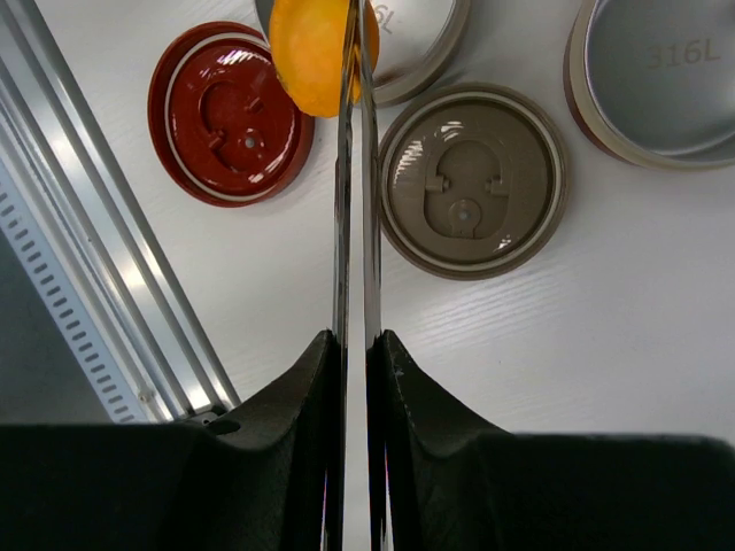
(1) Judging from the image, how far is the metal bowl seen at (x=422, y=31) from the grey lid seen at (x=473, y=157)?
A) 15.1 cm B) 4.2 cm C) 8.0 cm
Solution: C) 8.0 cm
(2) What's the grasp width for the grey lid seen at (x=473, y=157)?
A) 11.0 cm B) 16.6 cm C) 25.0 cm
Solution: A) 11.0 cm
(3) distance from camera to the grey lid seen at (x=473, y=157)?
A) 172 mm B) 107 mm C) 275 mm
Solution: C) 275 mm
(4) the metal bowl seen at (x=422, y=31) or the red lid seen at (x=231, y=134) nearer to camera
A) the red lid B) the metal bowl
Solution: B) the metal bowl
